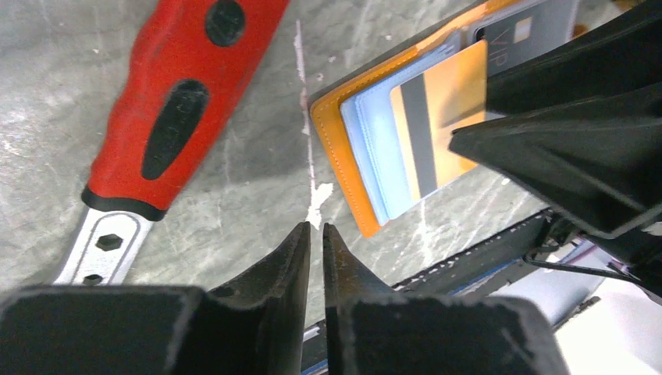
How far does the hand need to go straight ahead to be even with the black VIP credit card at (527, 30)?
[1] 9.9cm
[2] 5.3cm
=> [1]
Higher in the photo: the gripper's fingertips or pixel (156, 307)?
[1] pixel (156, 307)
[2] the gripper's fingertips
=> [2]
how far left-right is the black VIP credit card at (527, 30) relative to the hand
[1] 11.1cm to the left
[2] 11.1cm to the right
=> [2]
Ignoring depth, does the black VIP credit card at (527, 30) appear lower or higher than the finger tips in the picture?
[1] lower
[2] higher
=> [2]
